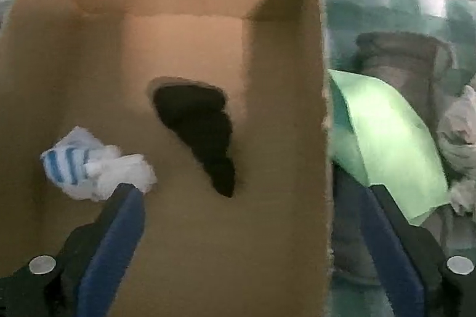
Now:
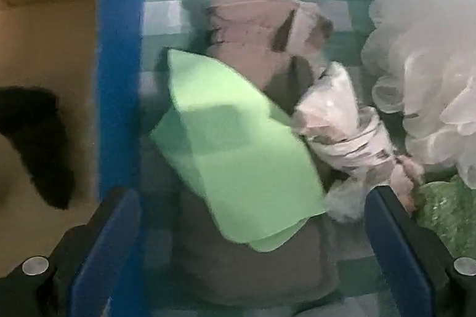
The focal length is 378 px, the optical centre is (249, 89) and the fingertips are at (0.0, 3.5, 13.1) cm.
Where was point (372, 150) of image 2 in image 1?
out of view
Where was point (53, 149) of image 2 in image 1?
[223, 144]
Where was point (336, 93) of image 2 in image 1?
[470, 106]
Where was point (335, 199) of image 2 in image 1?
[457, 192]
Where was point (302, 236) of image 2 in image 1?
[429, 223]
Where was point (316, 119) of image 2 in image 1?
[457, 124]
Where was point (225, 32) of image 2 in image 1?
[380, 58]
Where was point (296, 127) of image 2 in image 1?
[443, 131]
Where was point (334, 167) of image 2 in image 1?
[455, 168]
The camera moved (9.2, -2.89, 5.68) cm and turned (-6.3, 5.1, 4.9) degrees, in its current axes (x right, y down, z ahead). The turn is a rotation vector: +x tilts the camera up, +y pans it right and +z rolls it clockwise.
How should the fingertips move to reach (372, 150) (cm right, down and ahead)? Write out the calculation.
In image 1: out of view, so can't triangulate
Estimated depth ≈ 21.5 cm
Right of the camera ≈ 7.4 cm
Down from the camera ≈ 3.7 cm
Offset = (right, down, depth) - fingertips = (7.4, 3.7, 21.5) - (0.0, 3.5, 13.1) = (7.4, 0.2, 8.4) cm
Between the fingers? no
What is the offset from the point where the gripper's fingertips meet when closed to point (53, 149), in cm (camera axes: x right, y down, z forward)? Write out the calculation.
In image 1: (223, 144)
Lens distortion: too large to triangulate
Estimated depth ≈ 23.4 cm
Right of the camera ≈ -13.5 cm
Down from the camera ≈ 4.1 cm
Offset = (right, down, depth) - fingertips = (-13.5, 4.1, 23.4) - (0.0, 3.5, 13.1) = (-13.5, 0.6, 10.3) cm
Between the fingers? no
